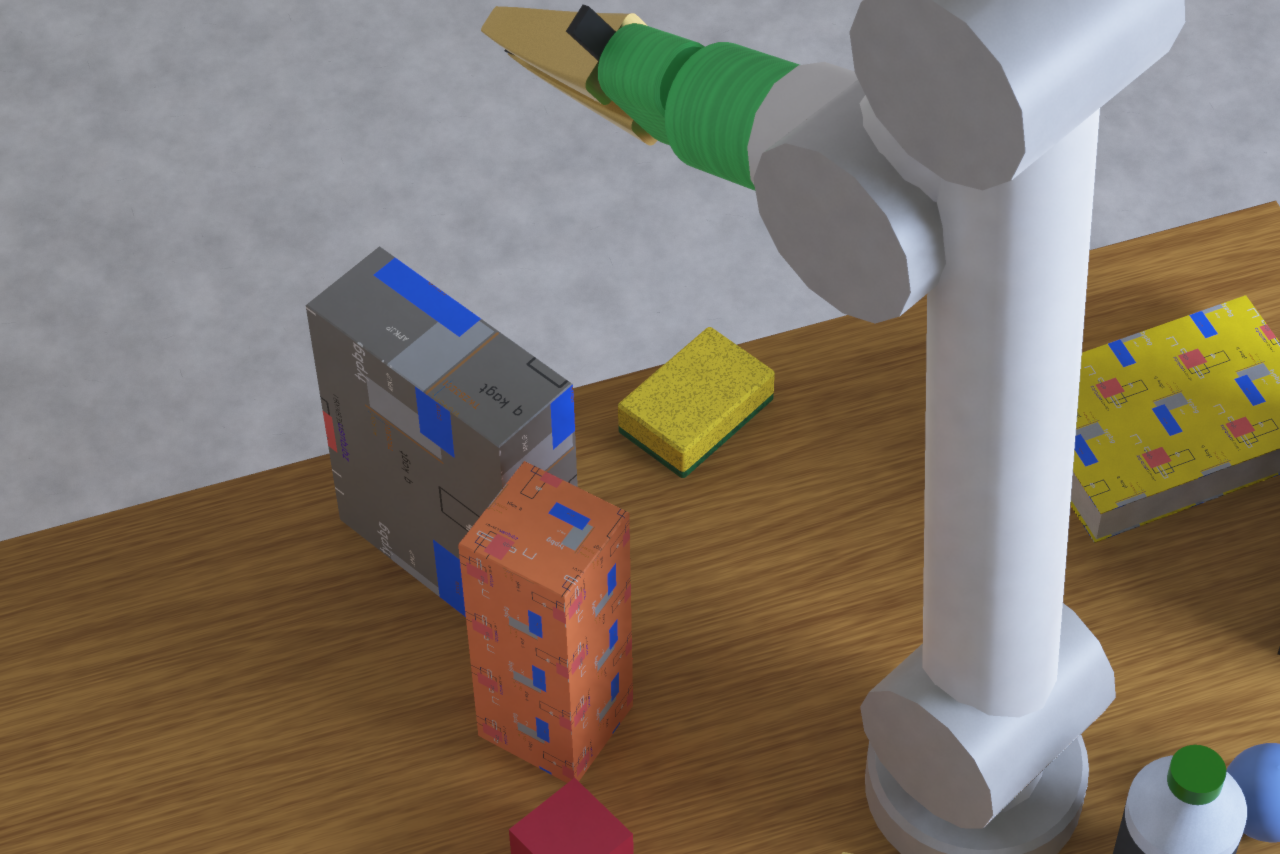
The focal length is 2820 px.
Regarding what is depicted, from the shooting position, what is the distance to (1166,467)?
5.771 feet

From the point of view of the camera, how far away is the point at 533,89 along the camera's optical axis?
309.5 cm

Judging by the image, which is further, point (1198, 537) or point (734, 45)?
point (1198, 537)

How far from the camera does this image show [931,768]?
61.43 inches

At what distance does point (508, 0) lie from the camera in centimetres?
317.9

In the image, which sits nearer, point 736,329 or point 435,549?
point 435,549

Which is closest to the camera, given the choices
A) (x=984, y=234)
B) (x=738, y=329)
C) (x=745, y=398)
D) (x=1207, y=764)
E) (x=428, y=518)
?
(x=984, y=234)

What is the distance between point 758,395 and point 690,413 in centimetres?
5.0

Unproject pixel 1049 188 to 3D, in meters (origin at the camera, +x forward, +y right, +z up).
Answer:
(1.226, 0.178, 0.104)

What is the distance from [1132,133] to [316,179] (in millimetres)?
880

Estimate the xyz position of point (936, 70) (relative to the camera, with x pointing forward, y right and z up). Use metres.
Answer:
(1.171, 0.123, 0.148)

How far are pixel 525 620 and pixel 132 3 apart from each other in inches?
71.34

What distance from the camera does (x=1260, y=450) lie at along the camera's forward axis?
1766mm

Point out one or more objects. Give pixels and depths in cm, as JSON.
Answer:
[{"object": "box", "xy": [549, 621], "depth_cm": 152.9}]

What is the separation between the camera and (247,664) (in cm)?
171.5

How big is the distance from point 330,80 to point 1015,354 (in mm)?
1905

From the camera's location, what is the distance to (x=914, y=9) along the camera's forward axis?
1.157 meters

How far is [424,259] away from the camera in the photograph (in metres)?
2.948
